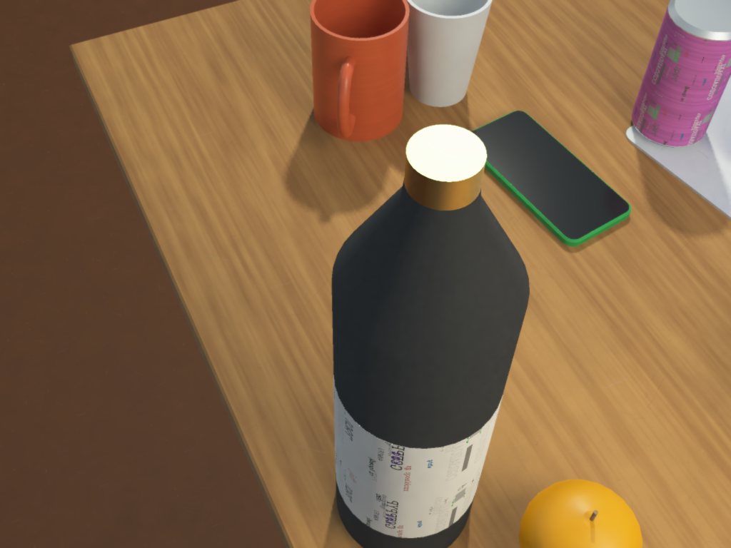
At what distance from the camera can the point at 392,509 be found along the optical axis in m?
0.489

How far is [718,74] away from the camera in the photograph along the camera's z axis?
0.710 m

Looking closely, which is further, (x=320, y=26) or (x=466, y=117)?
(x=466, y=117)

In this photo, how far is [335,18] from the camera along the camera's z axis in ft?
2.497

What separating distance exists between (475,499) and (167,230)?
324 mm

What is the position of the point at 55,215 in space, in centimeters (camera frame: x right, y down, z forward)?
(-68.7, -12.9, 195.8)

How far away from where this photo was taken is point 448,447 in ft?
1.414

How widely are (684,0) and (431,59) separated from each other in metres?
0.208

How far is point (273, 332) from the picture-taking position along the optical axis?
0.653 meters

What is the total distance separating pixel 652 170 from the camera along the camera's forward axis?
0.762 metres

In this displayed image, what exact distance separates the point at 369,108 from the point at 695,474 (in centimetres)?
38.4

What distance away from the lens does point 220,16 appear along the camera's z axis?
34.80 inches

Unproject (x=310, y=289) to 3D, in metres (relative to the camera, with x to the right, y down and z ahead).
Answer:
(-0.042, 0.012, 0.678)

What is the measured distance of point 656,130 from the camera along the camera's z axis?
2.510 ft

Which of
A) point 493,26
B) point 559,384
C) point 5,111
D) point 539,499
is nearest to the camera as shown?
point 539,499

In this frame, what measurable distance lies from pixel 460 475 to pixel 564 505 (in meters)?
0.081

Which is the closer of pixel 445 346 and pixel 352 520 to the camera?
pixel 445 346
